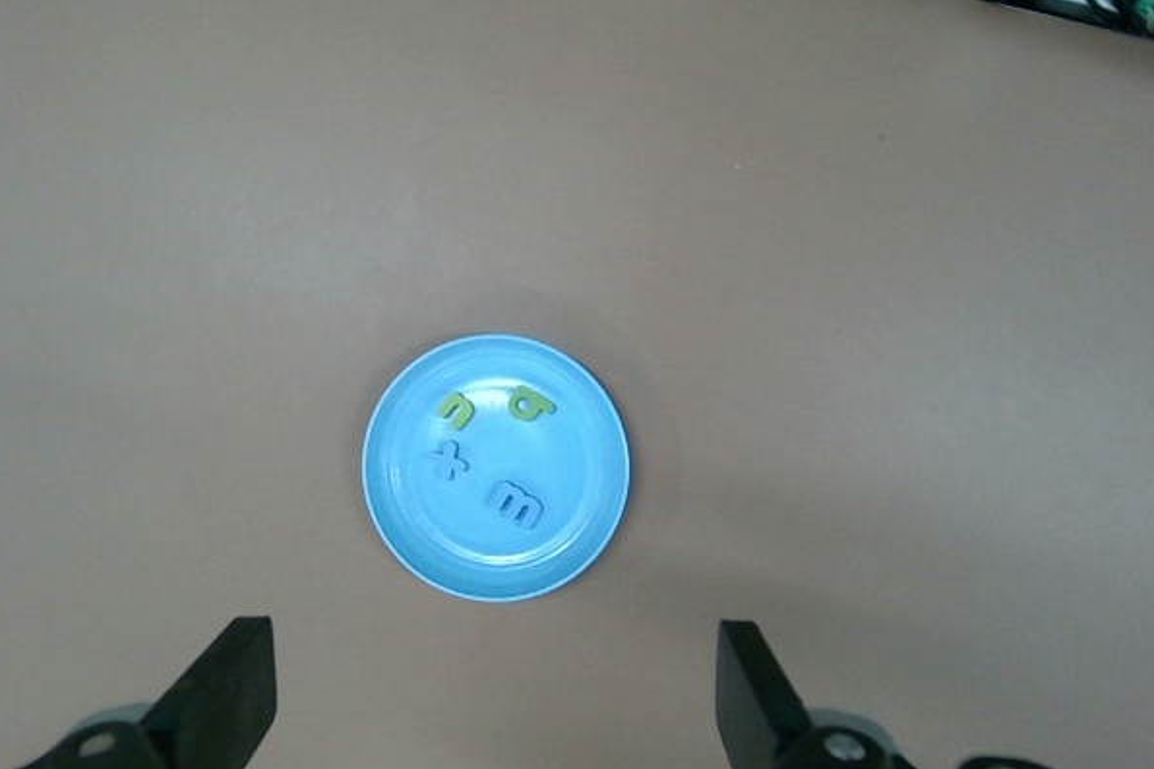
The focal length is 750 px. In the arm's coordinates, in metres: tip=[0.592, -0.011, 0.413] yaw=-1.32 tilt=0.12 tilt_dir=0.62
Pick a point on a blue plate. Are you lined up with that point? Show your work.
Blue plate: at (494, 442)
Going straight down, the gripper lands at: (554, 471)
Gap right in the picture ≈ -0.046 m
Gap up in the picture ≈ 0.023 m
Picture right, in the arm's axes = (cos(yaw), sin(yaw)) = (cos(-1.32), sin(-1.32)) = (0.248, -0.969)
Picture up, in the arm's axes = (-sin(yaw), cos(yaw)) = (0.969, 0.248)
Move = gap right · picture right + gap up · picture up = -0.046 · (0.248, -0.969) + 0.023 · (0.969, 0.248) = (0.011, 0.050) m
Target = tip + move = (0.592, -0.011) + (0.011, 0.050) = (0.603, 0.039) m
Length of the move = √(0.011² + 0.050²) = 0.051 m
Lined up (within 0.02 m)? 0.051 ≥ 0.02, so no
